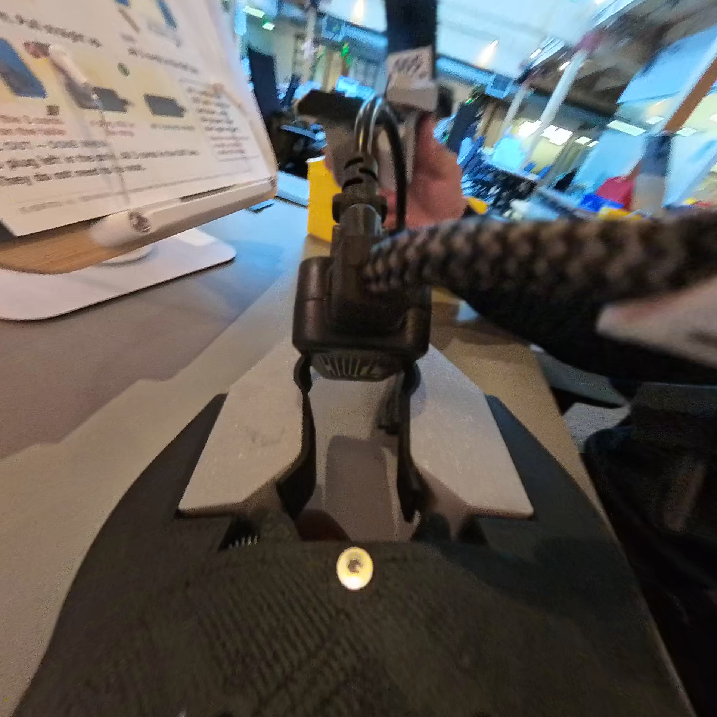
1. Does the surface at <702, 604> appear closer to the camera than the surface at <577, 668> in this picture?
no
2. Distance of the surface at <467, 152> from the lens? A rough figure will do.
~4.85 m
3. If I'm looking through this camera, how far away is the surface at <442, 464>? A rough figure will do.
~0.07 m
